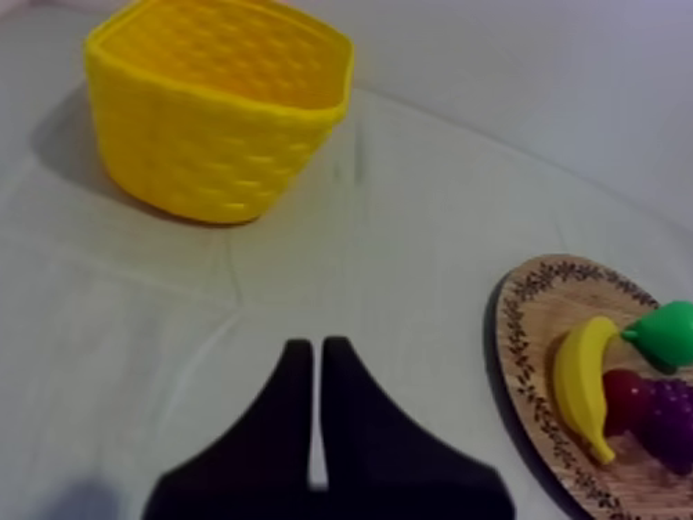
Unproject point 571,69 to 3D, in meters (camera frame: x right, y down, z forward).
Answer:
(0.308, -0.255, 0.646)

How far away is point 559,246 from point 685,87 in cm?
35.1

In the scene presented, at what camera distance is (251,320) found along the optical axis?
1.176 ft

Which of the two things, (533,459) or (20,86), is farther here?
(20,86)

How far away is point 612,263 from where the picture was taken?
1.977 feet

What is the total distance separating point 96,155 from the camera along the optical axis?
0.422 m

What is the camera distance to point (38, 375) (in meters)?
0.269

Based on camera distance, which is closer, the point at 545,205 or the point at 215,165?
the point at 215,165

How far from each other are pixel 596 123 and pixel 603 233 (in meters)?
0.164

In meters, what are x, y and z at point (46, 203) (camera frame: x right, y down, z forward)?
(-0.230, -0.044, 0.364)

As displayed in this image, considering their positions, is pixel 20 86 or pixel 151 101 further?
pixel 20 86

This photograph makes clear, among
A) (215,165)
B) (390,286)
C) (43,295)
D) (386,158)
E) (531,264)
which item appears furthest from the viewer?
(386,158)

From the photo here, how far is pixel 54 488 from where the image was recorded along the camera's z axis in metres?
0.227

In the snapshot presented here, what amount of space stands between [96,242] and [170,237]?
0.057 m

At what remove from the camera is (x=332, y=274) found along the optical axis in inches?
16.49

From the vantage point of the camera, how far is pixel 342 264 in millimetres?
430

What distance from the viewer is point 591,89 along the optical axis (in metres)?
0.661

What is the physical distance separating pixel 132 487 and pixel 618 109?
0.741m

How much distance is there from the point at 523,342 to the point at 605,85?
443 millimetres

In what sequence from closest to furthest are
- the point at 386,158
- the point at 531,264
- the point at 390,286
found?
the point at 390,286 → the point at 531,264 → the point at 386,158

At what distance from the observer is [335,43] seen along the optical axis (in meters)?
0.474

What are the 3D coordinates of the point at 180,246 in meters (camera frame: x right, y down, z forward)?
(-0.122, -0.010, 0.383)

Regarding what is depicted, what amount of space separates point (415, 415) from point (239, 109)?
0.228 m
